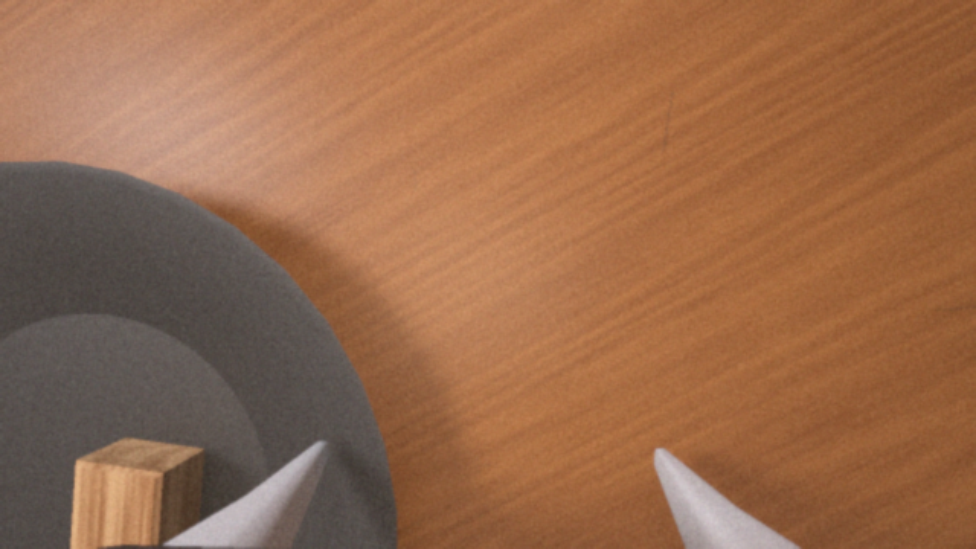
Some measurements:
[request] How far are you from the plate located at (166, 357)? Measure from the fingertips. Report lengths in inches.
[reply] About 3.7 inches
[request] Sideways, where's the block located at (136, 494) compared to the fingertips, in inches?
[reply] Left by 3.4 inches
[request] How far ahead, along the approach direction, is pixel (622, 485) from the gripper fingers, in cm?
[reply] About 0.9 centimetres
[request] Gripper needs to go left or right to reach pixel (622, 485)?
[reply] Right
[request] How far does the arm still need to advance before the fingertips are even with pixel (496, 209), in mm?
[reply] About 29 millimetres
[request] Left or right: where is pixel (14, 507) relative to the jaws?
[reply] Left
